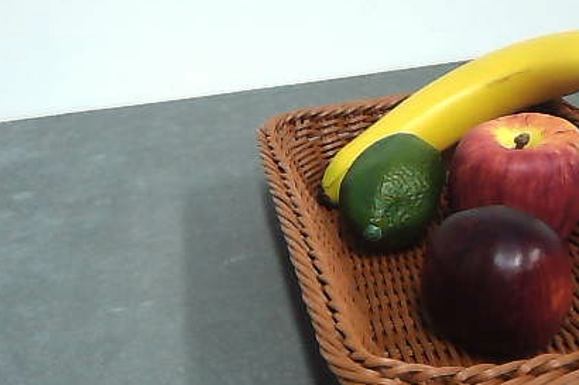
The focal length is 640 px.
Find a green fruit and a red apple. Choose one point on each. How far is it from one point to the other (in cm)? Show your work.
Green fruit: at (391, 186), depth: about 34.8 cm
Red apple: at (523, 161), depth: about 31.6 cm
Offset across the image: about 5.7 cm
Depth offset = 34.8 - 31.6 = 3.2 cm
Total distance = sqrt(offset across the image^2 + depth offset^2) = sqrt(5.7^2 + 3.2^2) = 6.5 cm
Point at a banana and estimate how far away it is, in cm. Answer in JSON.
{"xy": [533, 71], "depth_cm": 38.4}
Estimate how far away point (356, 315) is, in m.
0.295
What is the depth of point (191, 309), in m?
0.366
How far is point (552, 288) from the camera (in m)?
0.263
